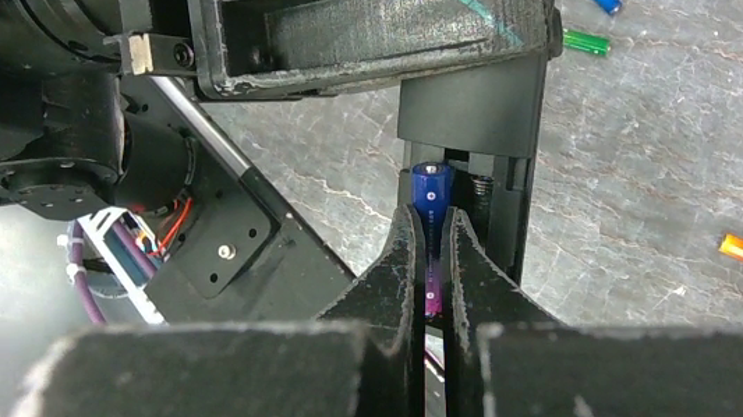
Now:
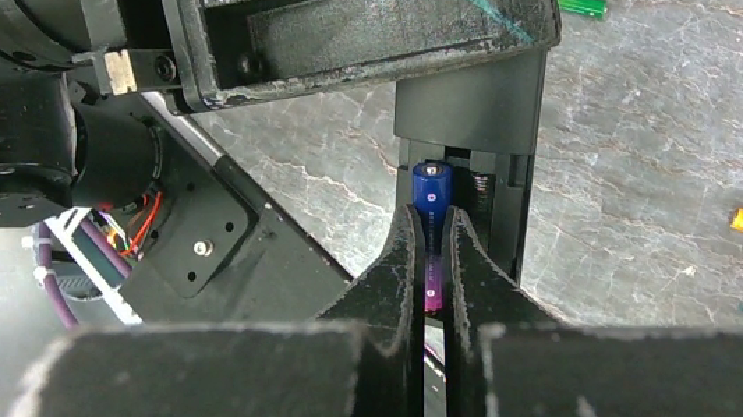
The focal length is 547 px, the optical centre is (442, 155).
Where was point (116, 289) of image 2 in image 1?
[141, 288]
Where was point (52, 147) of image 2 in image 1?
[106, 147]
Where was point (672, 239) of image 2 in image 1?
[665, 260]
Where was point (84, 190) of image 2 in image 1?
[125, 190]
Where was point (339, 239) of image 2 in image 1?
[354, 249]
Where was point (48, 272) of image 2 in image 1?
[78, 269]
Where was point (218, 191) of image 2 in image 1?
[243, 200]
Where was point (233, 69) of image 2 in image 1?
moved
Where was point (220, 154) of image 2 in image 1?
[248, 165]
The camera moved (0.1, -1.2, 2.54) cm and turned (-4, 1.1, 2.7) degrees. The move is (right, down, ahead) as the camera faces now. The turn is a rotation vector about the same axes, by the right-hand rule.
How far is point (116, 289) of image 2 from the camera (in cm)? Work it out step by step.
Same point in image 1: (141, 288)
Lens distortion: small
Corrected for the turn = (141, 288) rotated by (4, -1.1, -2.7) degrees = (138, 263)
Disparity in y = 263 − 289 = -26 px
Pixels from centre = 263 − 155 = 108 px
Depth = (focal length × move down − pixels from centre × move ahead) / disparity = (547 × (-1.2) − 108 × 2.54) / (-26) = (-656.4 − 274.32) / (-26) = -930.72 / (-26) = 35.8 cm
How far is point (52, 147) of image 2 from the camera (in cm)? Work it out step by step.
Same point in image 1: (106, 147)
Lens distortion: small
Corrected for the turn = (106, 147) rotated by (4, -1.1, -2.7) degrees = (90, 125)
Disparity in x = 90 − 52 = 38 px
Pixels from centre = 90 − 442 = -352 px
Depth = (focal length × move right − pixels from centre × move ahead) / disparity = (547 × 0.1 − (-352) × 2.54) / 38 = (54.7 − (-894.08)) / 38 = 948.78 / 38 = 25.0 cm
